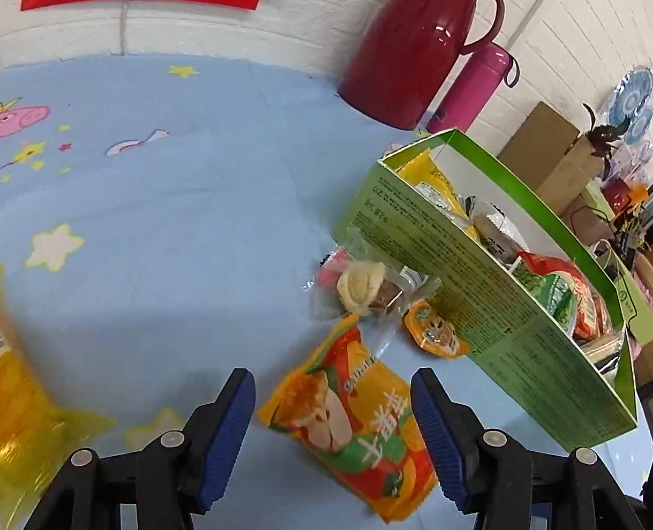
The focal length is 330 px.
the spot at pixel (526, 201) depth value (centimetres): 31.9
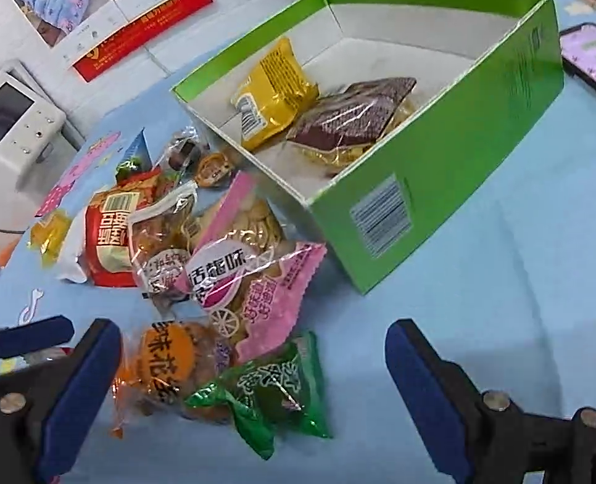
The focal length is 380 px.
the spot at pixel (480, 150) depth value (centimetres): 17.8
